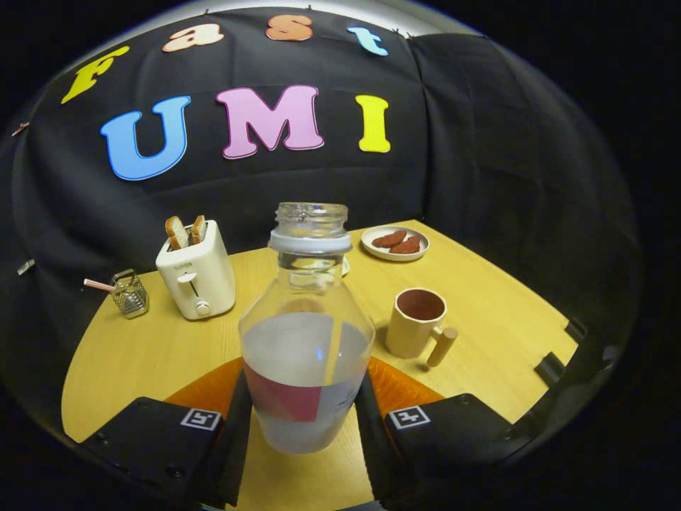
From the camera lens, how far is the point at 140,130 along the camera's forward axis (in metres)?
0.401

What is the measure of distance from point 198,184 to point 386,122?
776 mm

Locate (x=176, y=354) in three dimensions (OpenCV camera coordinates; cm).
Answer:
(-28.3, 20.1, 29.8)

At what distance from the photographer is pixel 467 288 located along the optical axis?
0.487 metres

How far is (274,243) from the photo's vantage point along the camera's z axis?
0.279ft

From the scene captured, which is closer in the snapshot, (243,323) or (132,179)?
(243,323)

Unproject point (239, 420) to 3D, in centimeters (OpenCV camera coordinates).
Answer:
(-3.8, 7.8, 6.5)

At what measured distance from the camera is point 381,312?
428mm

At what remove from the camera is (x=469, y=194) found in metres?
0.952

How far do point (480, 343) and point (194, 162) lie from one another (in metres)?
0.884

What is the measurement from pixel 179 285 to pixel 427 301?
1.394 feet

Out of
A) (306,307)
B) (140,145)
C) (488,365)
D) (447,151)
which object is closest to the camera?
(306,307)

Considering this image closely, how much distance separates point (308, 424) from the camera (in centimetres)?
8.6

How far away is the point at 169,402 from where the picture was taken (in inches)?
2.37

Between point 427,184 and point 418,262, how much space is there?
0.679 m

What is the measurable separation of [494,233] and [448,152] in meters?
0.486

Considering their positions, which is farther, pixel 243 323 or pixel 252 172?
pixel 252 172

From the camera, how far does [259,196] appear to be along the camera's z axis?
2.325 feet

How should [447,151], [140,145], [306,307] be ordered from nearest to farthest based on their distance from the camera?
[306,307] → [140,145] → [447,151]

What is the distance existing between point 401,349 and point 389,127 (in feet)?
3.082

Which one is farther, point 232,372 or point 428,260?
point 428,260

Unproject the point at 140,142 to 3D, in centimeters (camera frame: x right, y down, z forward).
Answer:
(-58.7, -41.9, 42.0)

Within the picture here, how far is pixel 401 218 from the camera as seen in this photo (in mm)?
1067
